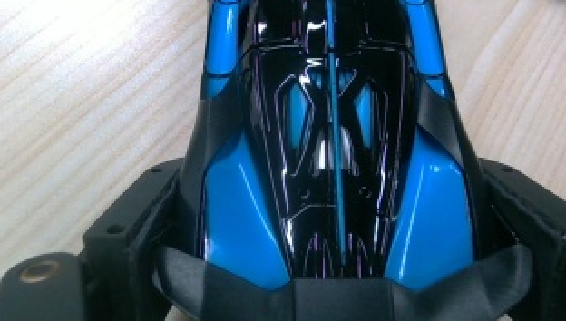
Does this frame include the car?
yes
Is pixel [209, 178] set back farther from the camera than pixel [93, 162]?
no
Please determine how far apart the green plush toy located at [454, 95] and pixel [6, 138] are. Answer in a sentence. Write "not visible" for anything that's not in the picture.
not visible
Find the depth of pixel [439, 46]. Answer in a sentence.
Its depth is about 0.091 meters.
